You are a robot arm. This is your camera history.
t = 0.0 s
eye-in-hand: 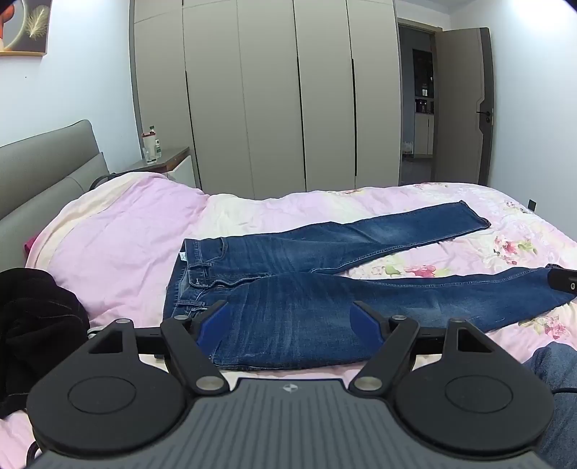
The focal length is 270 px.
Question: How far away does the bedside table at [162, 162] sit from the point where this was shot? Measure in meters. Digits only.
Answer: 1.41

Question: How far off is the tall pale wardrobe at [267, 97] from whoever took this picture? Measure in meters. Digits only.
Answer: 1.82

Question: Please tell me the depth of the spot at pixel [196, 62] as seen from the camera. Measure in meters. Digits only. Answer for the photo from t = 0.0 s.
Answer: 1.62

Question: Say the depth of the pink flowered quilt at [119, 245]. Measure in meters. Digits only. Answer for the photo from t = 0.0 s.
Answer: 0.63

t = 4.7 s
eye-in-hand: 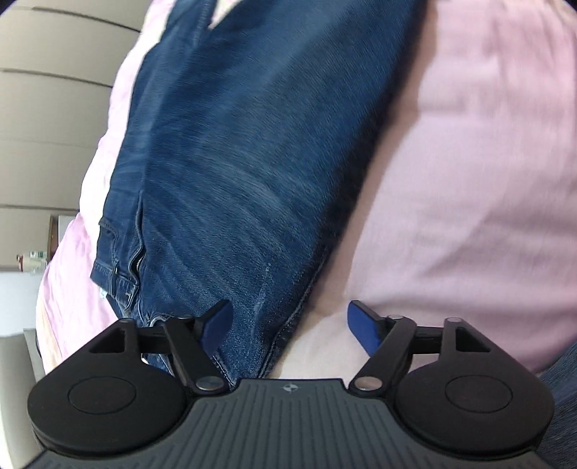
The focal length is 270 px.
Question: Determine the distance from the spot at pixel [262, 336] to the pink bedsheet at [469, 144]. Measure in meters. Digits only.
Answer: 0.15

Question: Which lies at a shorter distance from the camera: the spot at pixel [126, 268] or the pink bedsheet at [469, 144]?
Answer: pink bedsheet at [469, 144]

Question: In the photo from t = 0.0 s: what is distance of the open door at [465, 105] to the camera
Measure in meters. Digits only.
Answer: 2.13

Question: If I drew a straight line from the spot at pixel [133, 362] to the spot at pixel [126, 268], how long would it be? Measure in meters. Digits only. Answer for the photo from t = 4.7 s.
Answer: 0.31

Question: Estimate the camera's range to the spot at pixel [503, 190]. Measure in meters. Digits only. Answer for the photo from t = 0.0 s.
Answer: 2.04

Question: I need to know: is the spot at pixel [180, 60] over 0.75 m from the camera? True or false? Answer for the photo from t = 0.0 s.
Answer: True.

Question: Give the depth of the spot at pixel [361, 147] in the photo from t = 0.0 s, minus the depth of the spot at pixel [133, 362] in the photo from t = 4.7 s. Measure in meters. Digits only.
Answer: 2.01

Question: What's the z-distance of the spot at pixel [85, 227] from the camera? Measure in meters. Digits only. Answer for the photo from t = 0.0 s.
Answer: 0.63

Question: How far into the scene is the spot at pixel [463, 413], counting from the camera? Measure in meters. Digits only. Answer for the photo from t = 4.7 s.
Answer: 0.04

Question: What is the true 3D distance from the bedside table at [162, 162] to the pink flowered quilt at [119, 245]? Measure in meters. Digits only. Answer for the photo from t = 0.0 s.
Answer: 0.97

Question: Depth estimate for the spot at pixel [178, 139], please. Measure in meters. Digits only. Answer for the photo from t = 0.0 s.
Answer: 1.89

